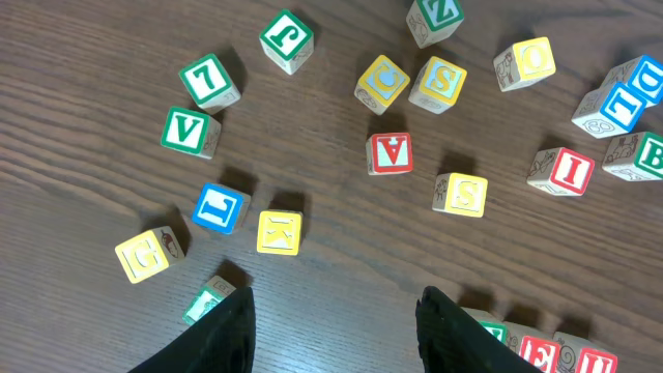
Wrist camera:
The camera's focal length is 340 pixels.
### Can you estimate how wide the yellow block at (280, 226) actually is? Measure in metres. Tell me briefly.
Measured across, the yellow block at (280, 226) comes to 0.030 metres.

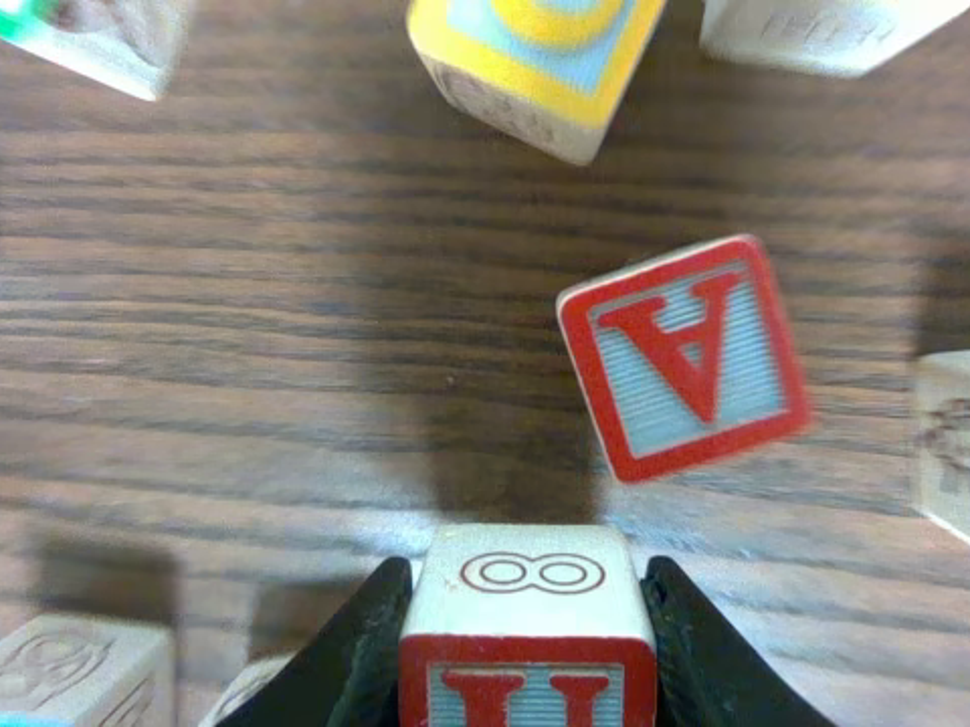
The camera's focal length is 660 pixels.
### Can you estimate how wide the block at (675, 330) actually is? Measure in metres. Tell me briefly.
Measured across, the block at (675, 330) comes to 0.029 metres.

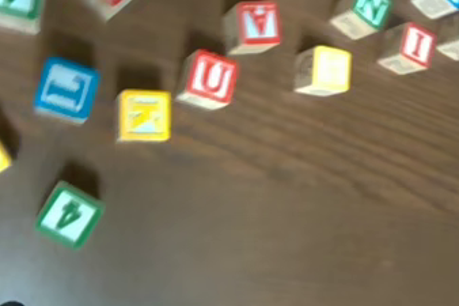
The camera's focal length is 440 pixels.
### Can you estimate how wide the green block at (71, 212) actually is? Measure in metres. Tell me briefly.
Measured across, the green block at (71, 212) comes to 0.030 metres.

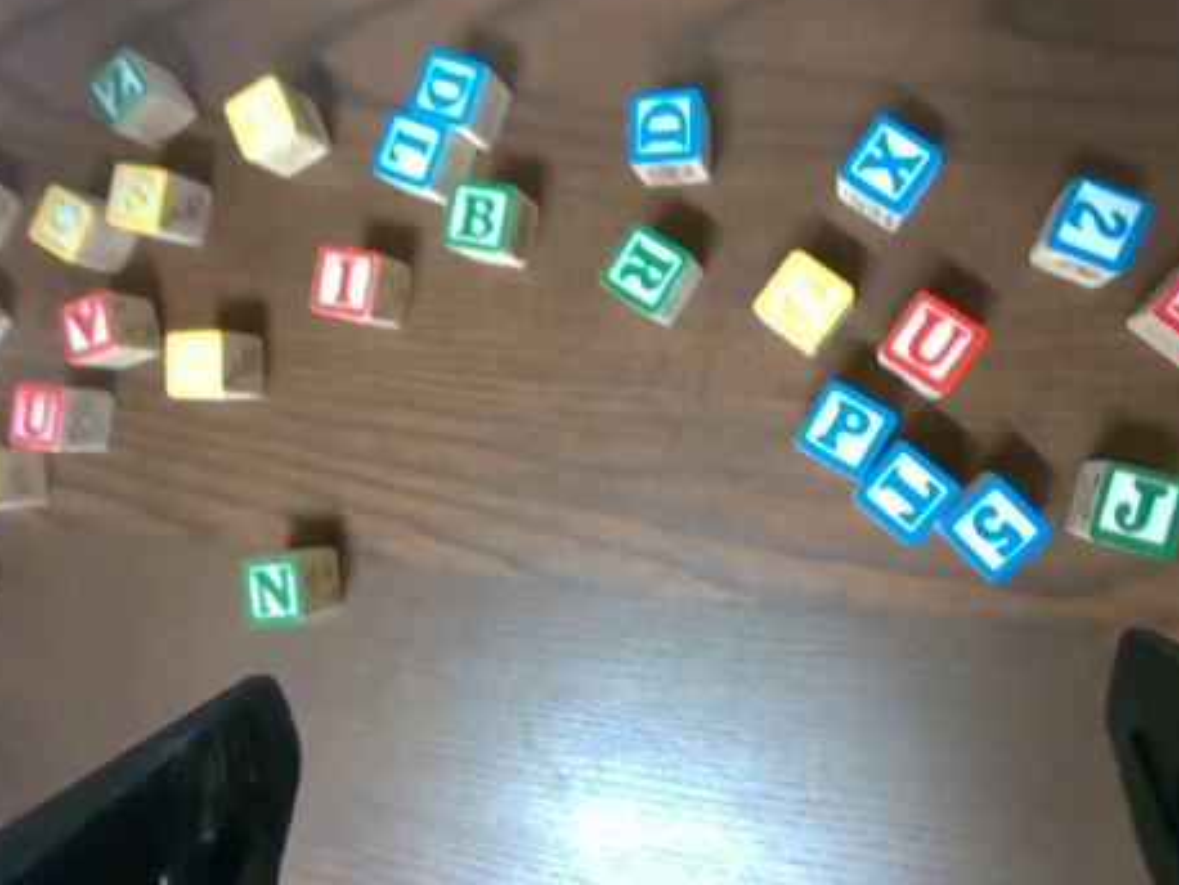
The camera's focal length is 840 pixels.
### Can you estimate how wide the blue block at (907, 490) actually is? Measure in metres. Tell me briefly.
Measured across, the blue block at (907, 490) comes to 0.030 metres.

